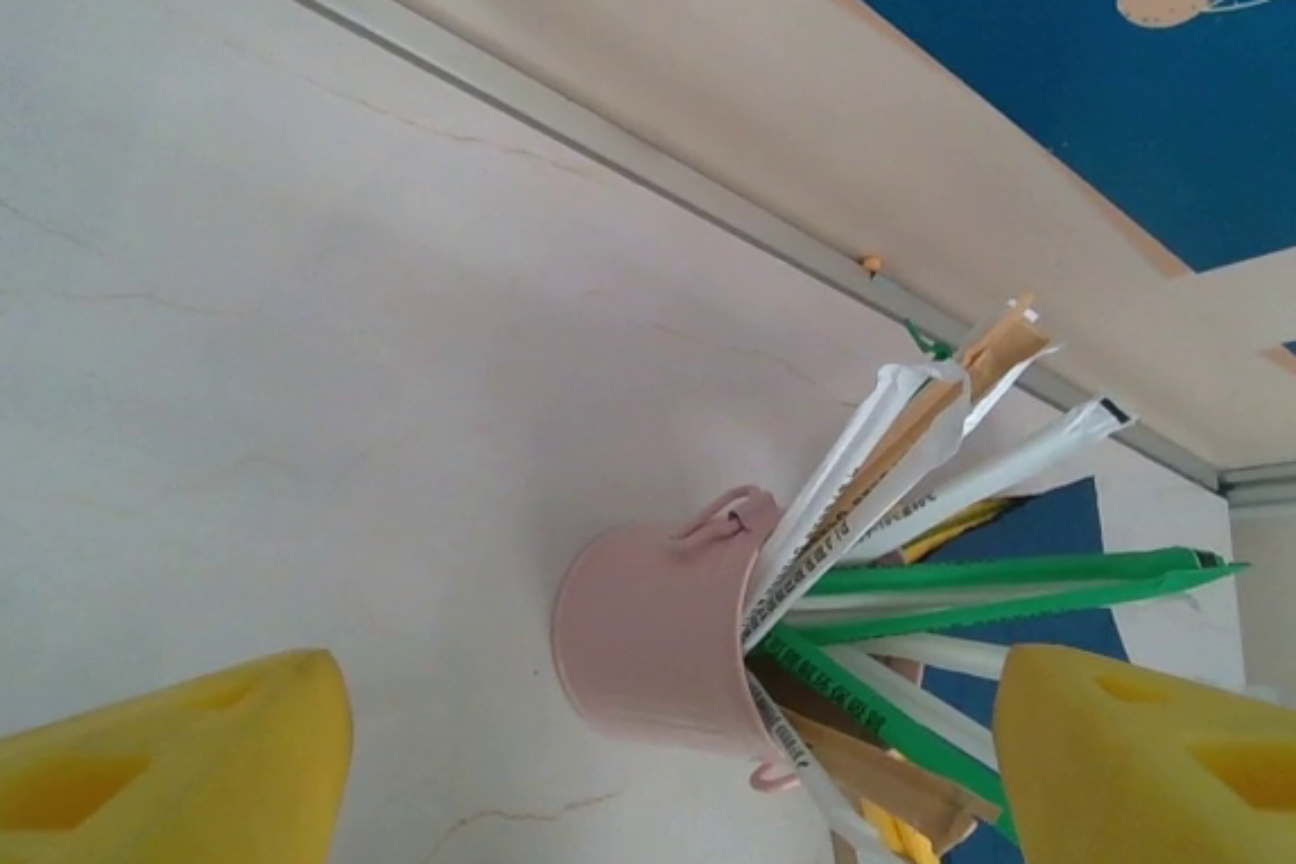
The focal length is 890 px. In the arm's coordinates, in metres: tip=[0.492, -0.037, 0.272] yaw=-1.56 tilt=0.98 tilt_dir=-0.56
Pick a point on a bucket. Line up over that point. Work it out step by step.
Bucket: pixel (657, 614)
Where the gripper would land: (181, 675)
Gap right in the image ≈ 0.138 m
Gap up in the image ≈ 0.021 m
Image right, in the arm's axes = (cos(yaw), sin(yaw)) = (cos(-1.56), sin(-1.56)) = (0.011, -1.000)
Image up, in the arm's axes = (-sin(yaw), cos(yaw)) = (1.000, 0.011)
Move = gap right × image right + gap up × image up = 0.138 × (0.011, -1.000) + 0.021 × (1.000, 0.011) = (0.023, -0.138) m
Goal = tip + move = (0.492, -0.037) + (0.023, -0.138) = (0.515, -0.175) m
Length of the move = √(0.023² + (-0.138)²) = 0.140 m
Lined up already (within 0.02 m)? 0.140 ≥ 0.02, so no
